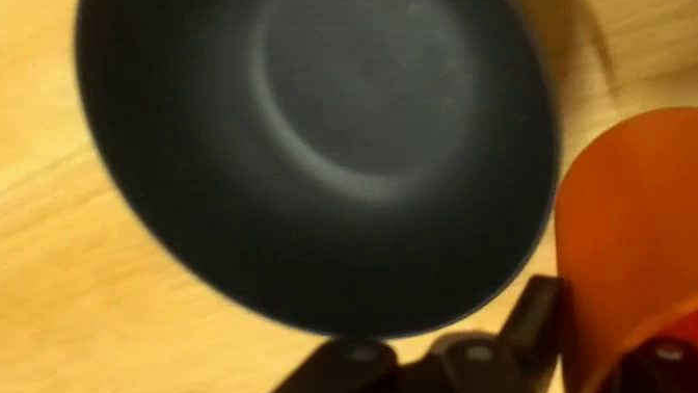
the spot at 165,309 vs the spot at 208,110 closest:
the spot at 208,110
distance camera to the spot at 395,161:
12.7 in
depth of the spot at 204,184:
12.9 in
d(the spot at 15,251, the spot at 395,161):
9.9 in
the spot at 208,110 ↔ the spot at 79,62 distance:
2.2 in
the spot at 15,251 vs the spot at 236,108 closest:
the spot at 236,108
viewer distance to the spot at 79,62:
11.4 in
